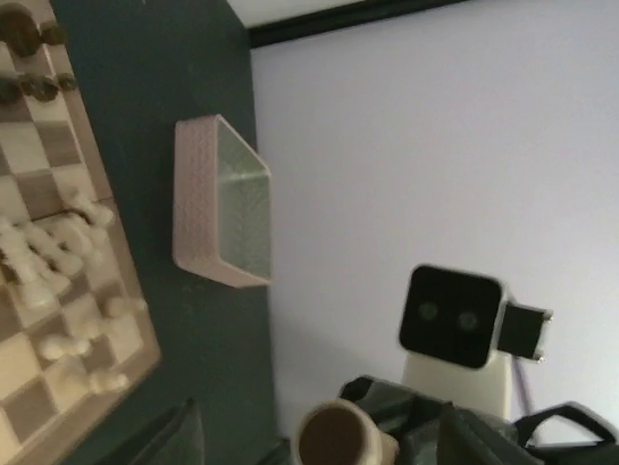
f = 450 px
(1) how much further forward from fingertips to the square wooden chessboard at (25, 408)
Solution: about 5.0 in
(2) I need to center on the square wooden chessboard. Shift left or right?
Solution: left
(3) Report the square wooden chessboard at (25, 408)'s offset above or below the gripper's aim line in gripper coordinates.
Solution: 4.4 in down
